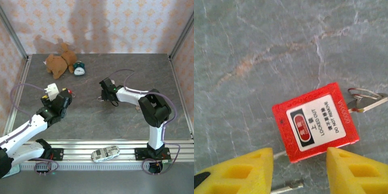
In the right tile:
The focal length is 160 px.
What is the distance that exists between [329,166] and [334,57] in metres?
0.076

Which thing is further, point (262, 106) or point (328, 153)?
point (262, 106)

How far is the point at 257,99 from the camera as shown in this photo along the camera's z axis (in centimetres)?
12.7

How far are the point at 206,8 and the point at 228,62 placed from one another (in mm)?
55

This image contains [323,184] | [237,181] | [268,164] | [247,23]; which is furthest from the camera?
[247,23]

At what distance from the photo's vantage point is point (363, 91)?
112mm

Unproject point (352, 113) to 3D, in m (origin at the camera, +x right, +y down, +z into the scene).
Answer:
(0.045, 0.012, 0.112)

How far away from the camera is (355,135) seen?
0.300ft

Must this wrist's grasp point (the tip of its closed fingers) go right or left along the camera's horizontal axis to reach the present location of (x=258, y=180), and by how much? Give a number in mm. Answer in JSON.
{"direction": "left", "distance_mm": 19}

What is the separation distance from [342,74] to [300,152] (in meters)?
0.063

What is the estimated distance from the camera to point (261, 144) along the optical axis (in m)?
0.124

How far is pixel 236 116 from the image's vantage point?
0.424 ft

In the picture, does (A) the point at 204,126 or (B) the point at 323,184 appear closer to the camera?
(B) the point at 323,184

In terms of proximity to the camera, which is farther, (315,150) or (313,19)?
(313,19)

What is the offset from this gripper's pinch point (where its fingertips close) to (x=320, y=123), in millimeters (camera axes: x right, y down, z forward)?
(13, -18, 3)

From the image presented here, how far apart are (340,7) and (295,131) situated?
100mm

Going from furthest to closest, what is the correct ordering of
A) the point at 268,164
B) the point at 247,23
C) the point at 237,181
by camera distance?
the point at 247,23 → the point at 268,164 → the point at 237,181

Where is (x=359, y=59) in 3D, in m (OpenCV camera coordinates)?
(0.051, -0.028, 0.114)

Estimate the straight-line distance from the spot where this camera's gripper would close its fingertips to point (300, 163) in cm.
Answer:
2.8

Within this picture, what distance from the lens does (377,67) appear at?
11.1 cm

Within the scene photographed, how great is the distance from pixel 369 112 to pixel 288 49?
0.254ft

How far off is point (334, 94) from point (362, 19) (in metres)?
0.066

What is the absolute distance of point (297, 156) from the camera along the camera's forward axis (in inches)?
3.86

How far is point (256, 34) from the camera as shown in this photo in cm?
13.1

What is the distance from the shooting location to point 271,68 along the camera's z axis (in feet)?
0.414

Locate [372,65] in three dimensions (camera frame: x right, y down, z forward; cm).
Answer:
(5.9, -2.3, 11.2)

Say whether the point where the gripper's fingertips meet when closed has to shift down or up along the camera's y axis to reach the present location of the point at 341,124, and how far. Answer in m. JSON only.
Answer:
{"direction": "up", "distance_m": 0.018}
